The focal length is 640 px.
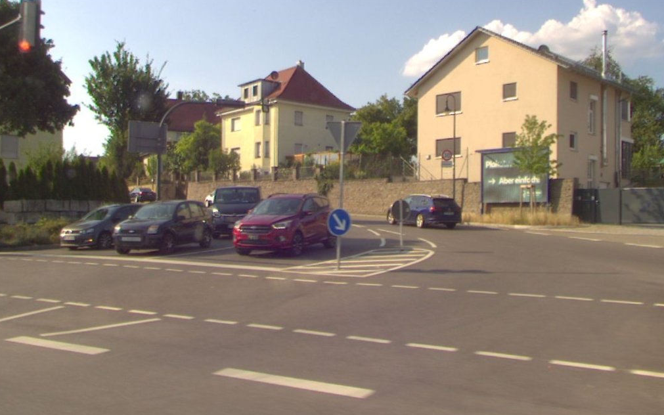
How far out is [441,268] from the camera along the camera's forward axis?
49.0 ft

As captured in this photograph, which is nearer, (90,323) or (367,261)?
(90,323)

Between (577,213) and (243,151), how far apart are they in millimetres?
34785

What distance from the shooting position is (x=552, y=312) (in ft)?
30.0

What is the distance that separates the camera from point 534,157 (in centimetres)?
3023

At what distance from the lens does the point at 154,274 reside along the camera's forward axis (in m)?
13.5

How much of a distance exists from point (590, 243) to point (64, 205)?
70.0 ft

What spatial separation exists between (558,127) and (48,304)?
33.1m

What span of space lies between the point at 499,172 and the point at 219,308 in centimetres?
2719

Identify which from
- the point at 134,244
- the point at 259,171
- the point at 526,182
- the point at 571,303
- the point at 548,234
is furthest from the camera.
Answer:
the point at 259,171

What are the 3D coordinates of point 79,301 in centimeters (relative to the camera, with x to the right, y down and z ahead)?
(-398, 142, 992)

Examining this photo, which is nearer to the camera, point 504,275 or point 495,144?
point 504,275

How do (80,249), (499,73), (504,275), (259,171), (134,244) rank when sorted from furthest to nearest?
(259,171) → (499,73) → (80,249) → (134,244) → (504,275)

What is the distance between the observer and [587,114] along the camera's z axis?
40175 millimetres

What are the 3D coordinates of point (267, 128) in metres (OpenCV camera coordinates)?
(-5.74, -6.73, 56.75)

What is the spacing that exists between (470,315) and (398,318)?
1.02 meters

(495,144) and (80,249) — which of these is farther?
(495,144)

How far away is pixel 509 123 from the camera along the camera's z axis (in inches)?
1550

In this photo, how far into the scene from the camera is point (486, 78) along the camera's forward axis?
40434 millimetres

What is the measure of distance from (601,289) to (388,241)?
38.3 feet

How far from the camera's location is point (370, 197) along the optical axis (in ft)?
141

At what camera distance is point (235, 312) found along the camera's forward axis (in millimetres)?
8967

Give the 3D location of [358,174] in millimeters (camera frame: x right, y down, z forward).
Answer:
(1762, -2174, 44329)
